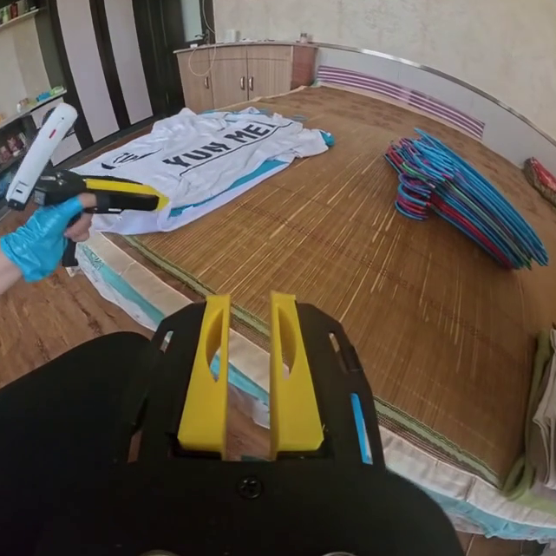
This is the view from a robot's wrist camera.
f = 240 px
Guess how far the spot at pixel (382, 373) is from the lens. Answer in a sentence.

It's roughly 32.6 centimeters from the lens.

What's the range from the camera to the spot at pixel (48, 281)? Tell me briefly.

118.8 centimeters from the camera.

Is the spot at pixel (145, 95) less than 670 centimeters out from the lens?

Yes.

